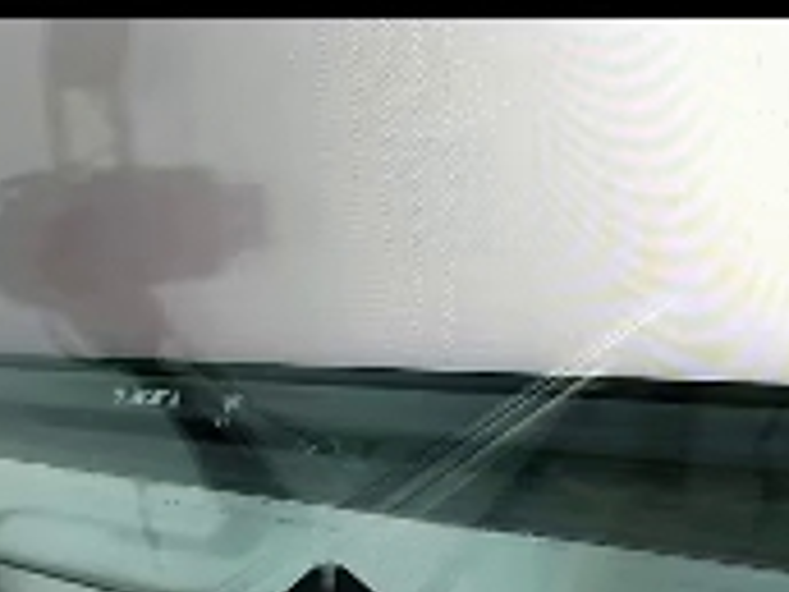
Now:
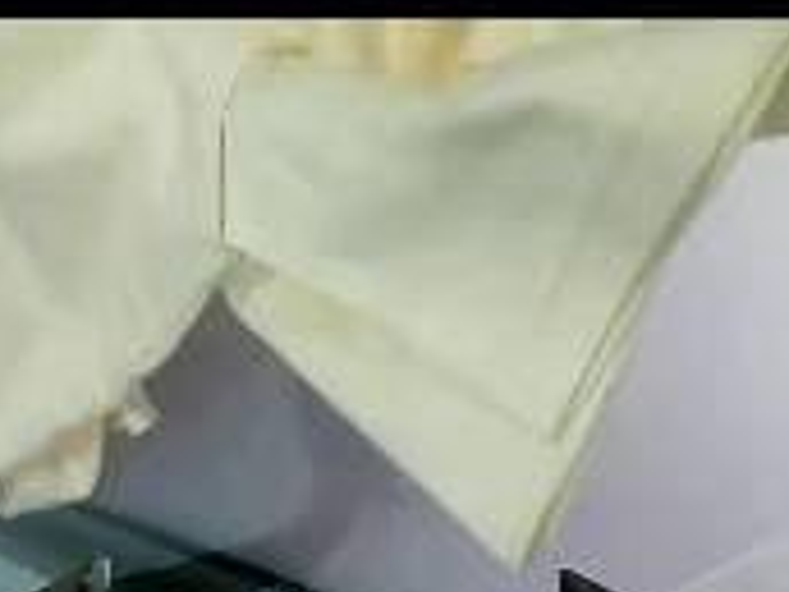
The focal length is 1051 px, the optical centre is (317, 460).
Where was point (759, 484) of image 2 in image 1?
[644, 49]
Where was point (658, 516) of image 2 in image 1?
[537, 132]
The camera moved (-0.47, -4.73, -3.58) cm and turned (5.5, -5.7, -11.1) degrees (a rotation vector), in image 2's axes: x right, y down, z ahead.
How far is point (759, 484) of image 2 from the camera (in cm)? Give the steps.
Same point in image 1: (644, 49)
Lens distortion: small
With the camera's turn undone = (644, 49) rotated by (-5.5, 5.7, 11.1) degrees = (816, 228)
Disparity in y = 228 - 484 = -256 px
Pixels from centre = 228 - 460 = -232 px
Depth = (focal length * move down - pixels from centre * move ahead) / disparity = (1051 * (-4.73) - (-232) * (-3.58)) / (-256) = (-4971.23 - 830.56) / (-256) = -5801.79 / (-256) = 22.7 cm
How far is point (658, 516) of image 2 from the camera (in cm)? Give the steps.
Same point in image 1: (537, 132)
Lens distortion: small
With the camera's turn undone = (537, 132) rotated by (-5.5, 5.7, 11.1) degrees = (692, 290)
Disparity in y = 290 - 516 = -226 px
Pixels from centre = 290 - 460 = -170 px
Depth = (focal length * move down - pixels from centre * move ahead) / disparity = (1051 * (-4.73) - (-170) * (-3.58)) / (-226) = (-4971.23 - 608.6) / (-226) = -5579.83 / (-226) = 24.7 cm
